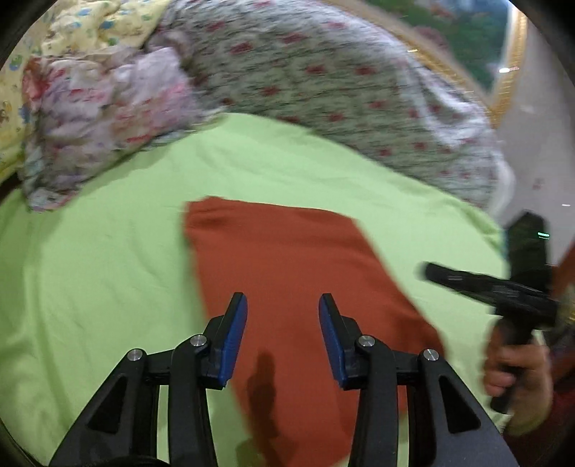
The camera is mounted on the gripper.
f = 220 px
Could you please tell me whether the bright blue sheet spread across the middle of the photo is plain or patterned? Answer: The sheet looks plain, but it is light green rather than bright blue.
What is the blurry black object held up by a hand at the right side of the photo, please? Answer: It looks like a hand-held gripper.
Say the depth of the rust-red folded garment at (x=288, y=273). I need it in cm. Say it as you would aloud. Answer: twenty-two centimetres
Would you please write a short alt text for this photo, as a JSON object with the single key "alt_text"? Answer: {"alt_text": "A rust-red piece of cloth lies on a pale green sheet, with floral fabrics behind it and black gripper fingers in the foreground."}
